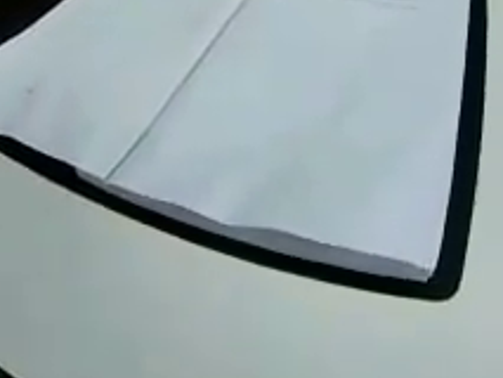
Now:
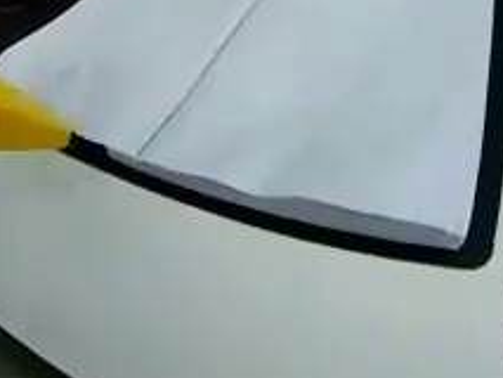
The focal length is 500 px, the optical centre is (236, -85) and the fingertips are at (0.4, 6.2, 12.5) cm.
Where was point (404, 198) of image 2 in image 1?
[373, 232]
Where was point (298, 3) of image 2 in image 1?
[272, 25]
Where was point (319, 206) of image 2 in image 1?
[290, 237]
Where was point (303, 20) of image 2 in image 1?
[277, 43]
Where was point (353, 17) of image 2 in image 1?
[325, 43]
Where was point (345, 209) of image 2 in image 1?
[315, 241]
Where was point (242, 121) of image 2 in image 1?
[214, 146]
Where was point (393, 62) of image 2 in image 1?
[365, 91]
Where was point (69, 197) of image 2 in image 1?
[41, 215]
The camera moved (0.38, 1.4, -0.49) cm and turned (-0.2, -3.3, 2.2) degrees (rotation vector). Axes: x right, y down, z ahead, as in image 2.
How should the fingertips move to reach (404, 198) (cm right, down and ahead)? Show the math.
Match in image 1: (373, 232)
Lens distortion: too large to triangulate
Estimated depth: about 20.2 cm
Right of the camera: about 8.1 cm
Down from the camera: about 13.6 cm
Offset = (right, down, depth) - fingertips = (8.1, 13.6, 20.2) - (0.4, 6.2, 12.5) = (7.7, 7.4, 7.7) cm
Would closing now pinch that exact spot? no
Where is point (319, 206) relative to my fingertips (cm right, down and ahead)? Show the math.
Match in image 1: (290, 237)
Lens distortion: too large to triangulate
Estimated depth: about 21.1 cm
Right of the camera: about 4.1 cm
Down from the camera: about 14.2 cm
Offset = (right, down, depth) - fingertips = (4.1, 14.2, 21.1) - (0.4, 6.2, 12.5) = (3.7, 8.0, 8.6) cm
Would closing now pinch that exact spot? no
